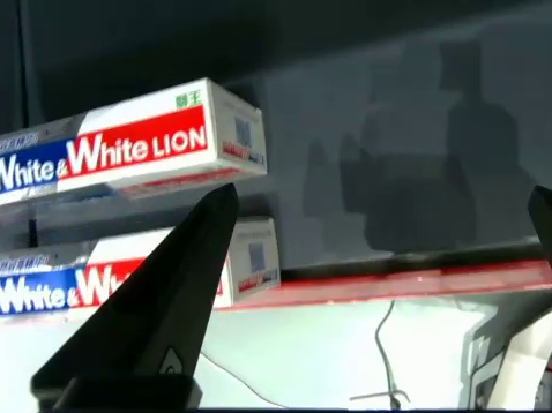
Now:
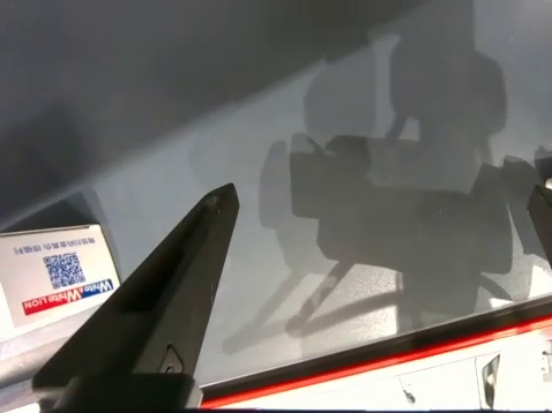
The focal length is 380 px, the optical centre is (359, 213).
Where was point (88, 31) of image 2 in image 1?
out of view
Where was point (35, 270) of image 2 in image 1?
[230, 122]
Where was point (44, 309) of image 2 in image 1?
[231, 154]
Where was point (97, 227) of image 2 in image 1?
[260, 112]
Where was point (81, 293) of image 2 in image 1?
[248, 156]
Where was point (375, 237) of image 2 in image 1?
[512, 158]
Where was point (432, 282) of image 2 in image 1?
out of view
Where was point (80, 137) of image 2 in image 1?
[266, 38]
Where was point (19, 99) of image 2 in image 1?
out of view
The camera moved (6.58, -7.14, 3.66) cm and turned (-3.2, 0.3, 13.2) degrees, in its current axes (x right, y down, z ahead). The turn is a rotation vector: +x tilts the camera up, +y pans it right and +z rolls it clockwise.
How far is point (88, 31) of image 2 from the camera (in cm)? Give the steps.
In image 1: out of view, so can't triangulate
Estimated depth ~ 20.4 cm
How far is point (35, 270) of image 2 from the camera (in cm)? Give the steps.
In image 1: (230, 122)
Lens distortion: too large to triangulate
Estimated depth ~ 17.5 cm
